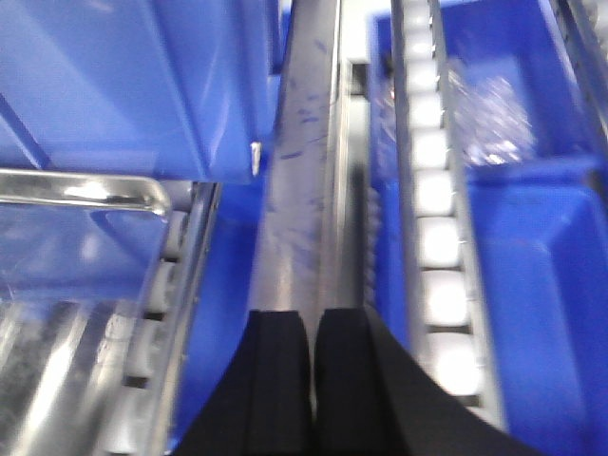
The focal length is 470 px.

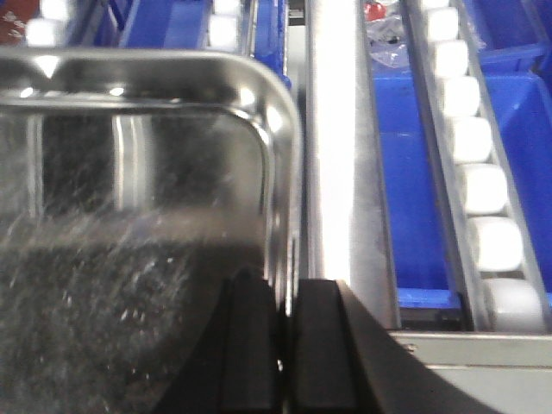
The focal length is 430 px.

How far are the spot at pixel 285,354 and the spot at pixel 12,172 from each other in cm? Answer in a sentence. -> A straight line from the spot at pixel 285,354 to the spot at pixel 12,172 would be 17.3 cm long.
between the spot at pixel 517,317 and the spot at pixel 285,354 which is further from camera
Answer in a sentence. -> Ranking the spot at pixel 517,317 and the spot at pixel 285,354 by depth, the farther comes out as the spot at pixel 517,317.
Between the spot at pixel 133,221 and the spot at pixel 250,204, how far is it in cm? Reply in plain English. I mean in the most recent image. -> Straight-line distance, the spot at pixel 250,204 to the spot at pixel 133,221: 5.3 cm.
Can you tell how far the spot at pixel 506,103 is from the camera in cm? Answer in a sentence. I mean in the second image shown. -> The camera sees the spot at pixel 506,103 at a depth of 79.4 cm.
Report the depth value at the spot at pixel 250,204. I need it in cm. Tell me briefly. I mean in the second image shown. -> The spot at pixel 250,204 sits 18.5 cm from the camera.
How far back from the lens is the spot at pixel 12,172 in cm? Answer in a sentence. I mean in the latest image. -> In camera coordinates, the spot at pixel 12,172 has a depth of 20.4 cm.
